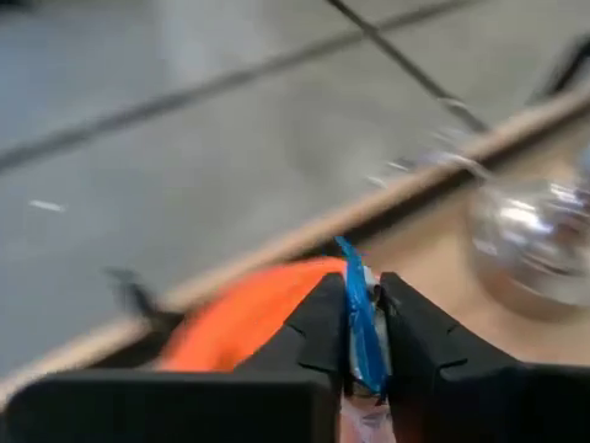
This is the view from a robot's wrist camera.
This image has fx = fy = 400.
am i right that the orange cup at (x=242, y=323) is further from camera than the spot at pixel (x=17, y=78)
No.

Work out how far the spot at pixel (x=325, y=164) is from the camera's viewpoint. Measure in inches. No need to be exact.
Around 62 inches.

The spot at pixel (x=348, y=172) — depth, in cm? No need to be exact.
155 centimeters, roughly.

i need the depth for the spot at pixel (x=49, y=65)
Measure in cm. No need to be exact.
The spot at pixel (x=49, y=65) sits about 197 centimeters away.

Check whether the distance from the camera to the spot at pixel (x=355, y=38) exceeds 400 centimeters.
No.

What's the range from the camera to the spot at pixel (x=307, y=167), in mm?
Roughly 1569 millimeters.

